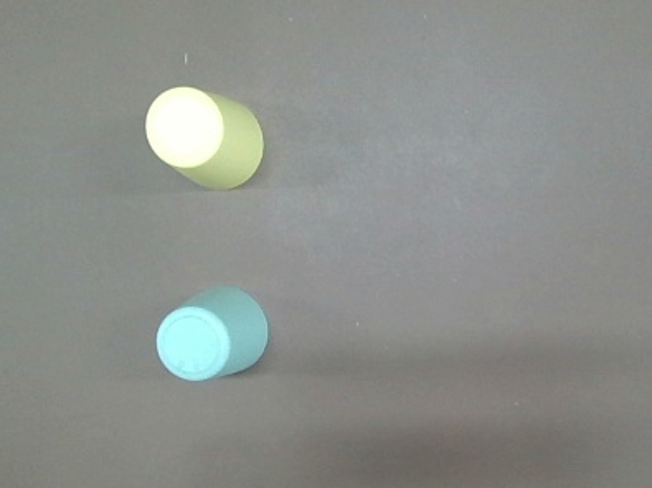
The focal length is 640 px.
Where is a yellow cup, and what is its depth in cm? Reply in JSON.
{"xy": [203, 134], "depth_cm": 45.3}
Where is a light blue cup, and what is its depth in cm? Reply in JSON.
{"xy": [215, 337], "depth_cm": 47.1}
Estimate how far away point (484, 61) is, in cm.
51.9
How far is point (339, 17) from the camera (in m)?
0.518
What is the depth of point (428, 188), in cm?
53.4
